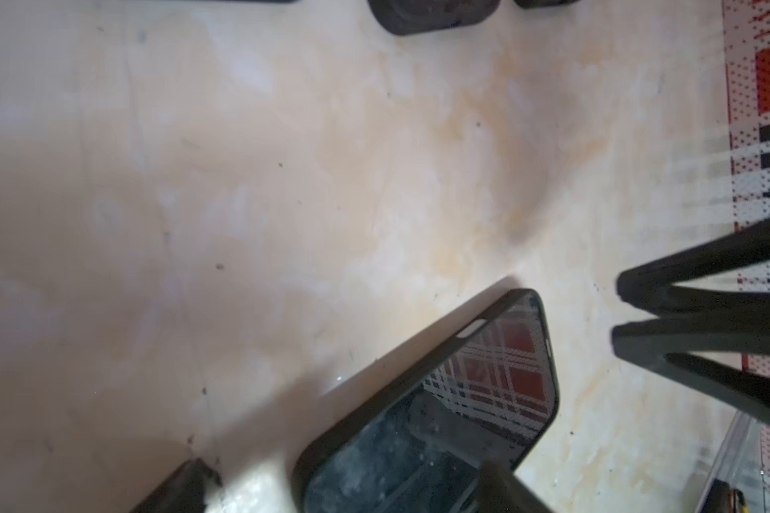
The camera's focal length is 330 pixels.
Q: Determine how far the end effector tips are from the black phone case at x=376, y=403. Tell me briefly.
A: Approximately 36 millimetres.
